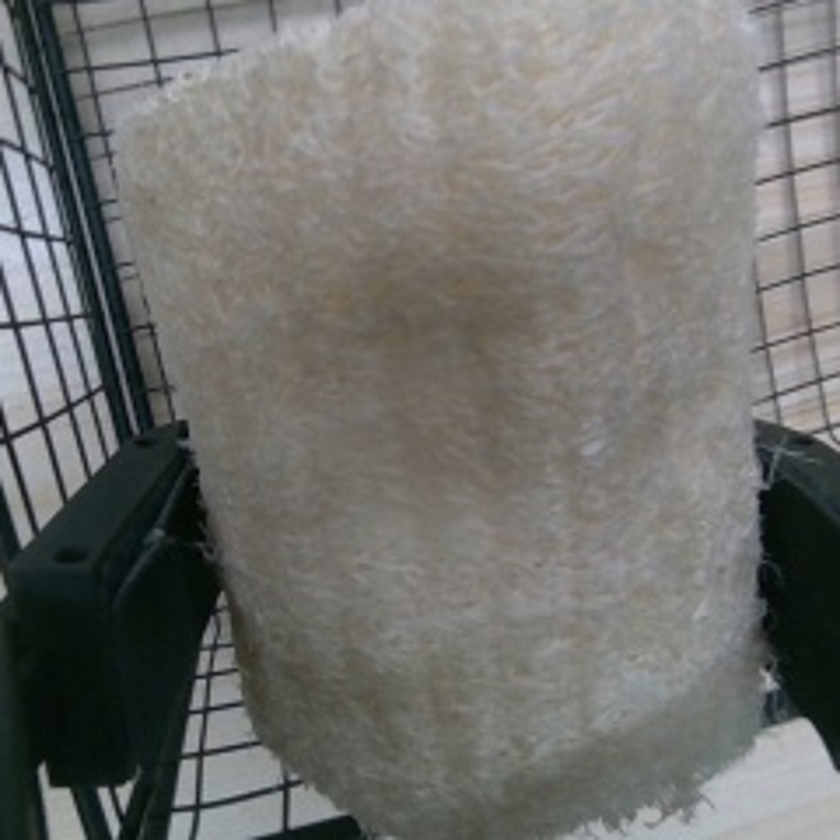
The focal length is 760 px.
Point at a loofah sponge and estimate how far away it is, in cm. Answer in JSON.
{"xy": [439, 183], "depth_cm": 5.6}
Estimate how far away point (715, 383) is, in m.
0.067
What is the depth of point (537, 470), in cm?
6.3
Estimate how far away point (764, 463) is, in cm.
8.4
